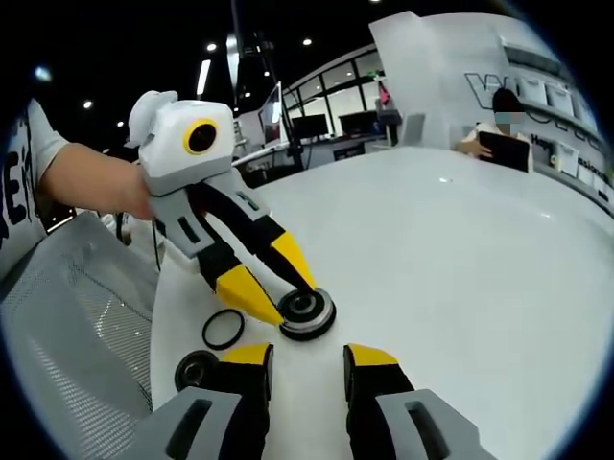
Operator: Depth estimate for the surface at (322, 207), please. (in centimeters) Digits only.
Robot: 34.7
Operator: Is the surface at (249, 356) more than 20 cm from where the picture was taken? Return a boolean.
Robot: false
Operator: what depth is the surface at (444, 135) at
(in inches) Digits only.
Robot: 61.0
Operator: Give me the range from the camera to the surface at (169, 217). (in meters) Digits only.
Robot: 0.120
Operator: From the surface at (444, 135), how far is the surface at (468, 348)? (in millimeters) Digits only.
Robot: 2309
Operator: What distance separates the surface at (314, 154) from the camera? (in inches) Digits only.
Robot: 77.3
